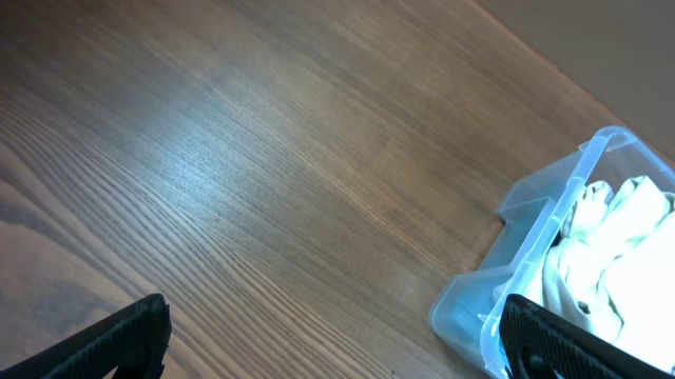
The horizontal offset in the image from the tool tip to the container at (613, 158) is 28.7 cm to the right.
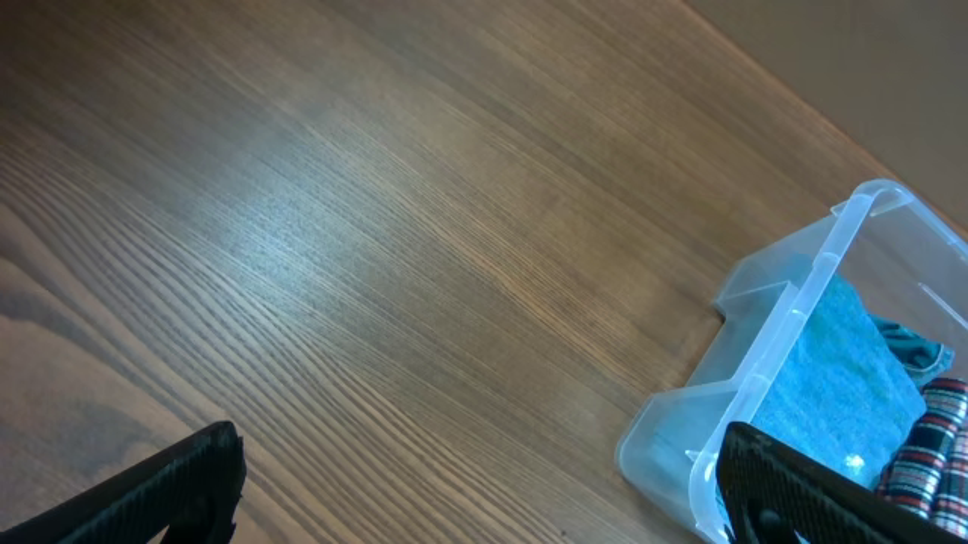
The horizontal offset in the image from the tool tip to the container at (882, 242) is 29.5 cm to the right.
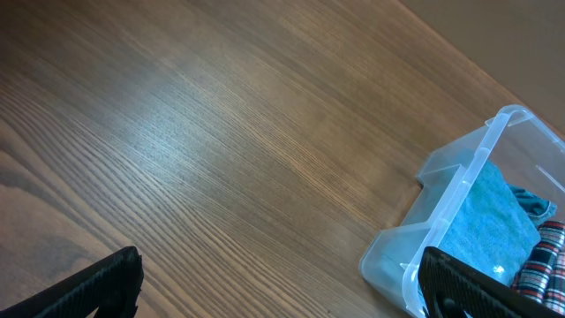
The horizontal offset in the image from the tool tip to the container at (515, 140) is 29.5 cm to the right.
